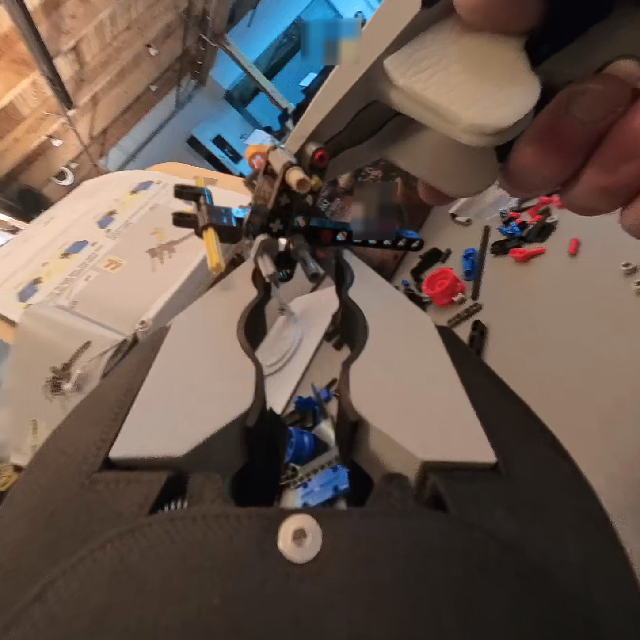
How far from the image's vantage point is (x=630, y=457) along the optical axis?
0.570 ft

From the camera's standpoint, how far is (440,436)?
0.070 meters

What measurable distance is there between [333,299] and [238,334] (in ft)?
1.352

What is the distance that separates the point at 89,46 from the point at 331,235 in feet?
20.429

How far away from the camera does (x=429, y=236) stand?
1.390 feet

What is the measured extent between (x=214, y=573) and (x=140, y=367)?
48 millimetres

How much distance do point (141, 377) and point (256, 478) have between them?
22.7 centimetres

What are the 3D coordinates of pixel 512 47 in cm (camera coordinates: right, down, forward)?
(5.5, -7.9, 9.9)

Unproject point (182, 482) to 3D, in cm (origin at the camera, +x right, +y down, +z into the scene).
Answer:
(-2.5, 2.8, 6.4)

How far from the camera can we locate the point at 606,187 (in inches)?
4.81

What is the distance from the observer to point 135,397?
2.92 inches

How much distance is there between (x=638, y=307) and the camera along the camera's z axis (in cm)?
21.0

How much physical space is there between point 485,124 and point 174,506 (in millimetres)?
119

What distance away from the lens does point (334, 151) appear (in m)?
0.136

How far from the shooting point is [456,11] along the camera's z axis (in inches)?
4.04

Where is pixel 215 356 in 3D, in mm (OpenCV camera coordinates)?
(-25, 8, 83)

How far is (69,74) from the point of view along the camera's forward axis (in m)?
4.307

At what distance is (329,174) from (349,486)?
0.724ft
